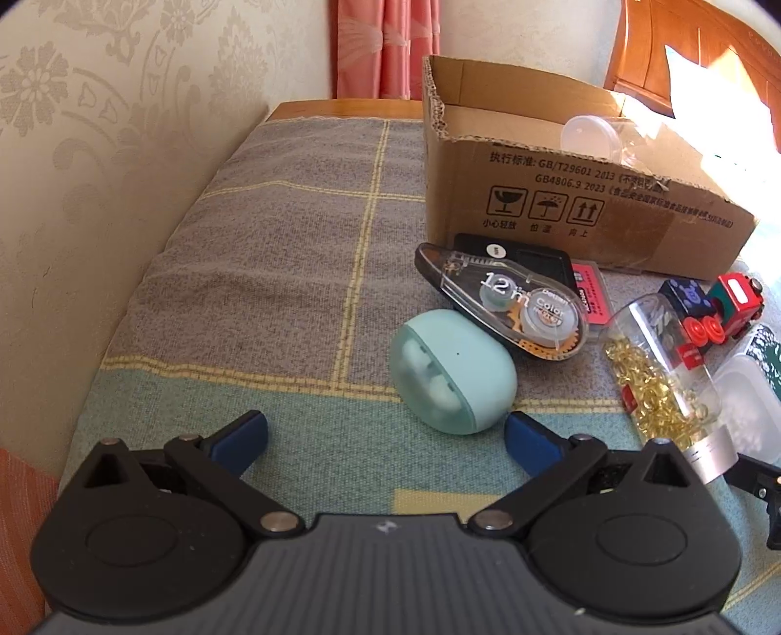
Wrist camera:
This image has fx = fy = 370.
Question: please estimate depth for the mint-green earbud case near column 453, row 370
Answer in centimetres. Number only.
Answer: 13.9

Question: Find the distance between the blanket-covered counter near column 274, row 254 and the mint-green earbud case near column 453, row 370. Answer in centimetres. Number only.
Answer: 13.0

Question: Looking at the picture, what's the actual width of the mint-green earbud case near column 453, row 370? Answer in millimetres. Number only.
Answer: 57

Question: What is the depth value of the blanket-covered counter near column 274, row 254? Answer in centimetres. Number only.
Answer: 20.7

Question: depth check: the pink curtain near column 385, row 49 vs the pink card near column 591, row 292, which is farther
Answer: pink curtain

